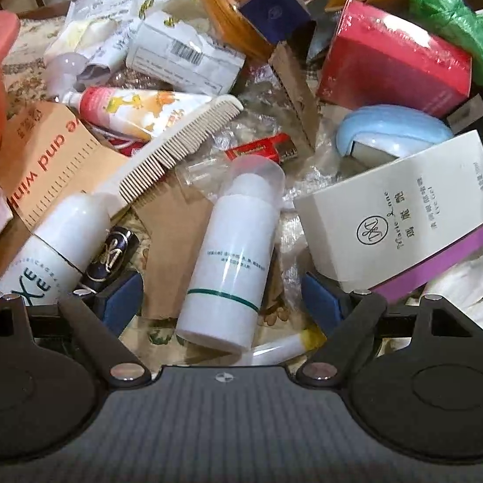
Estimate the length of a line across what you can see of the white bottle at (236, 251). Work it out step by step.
Real size: about 3.2 cm
Opposite edges: (202, 243), (269, 260)
Size in pixels = sqrt((269 - 202)^2 + (260 - 243)^2) = 69 px
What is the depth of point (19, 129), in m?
0.252
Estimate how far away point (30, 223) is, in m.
0.201
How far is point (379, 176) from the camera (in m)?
0.133
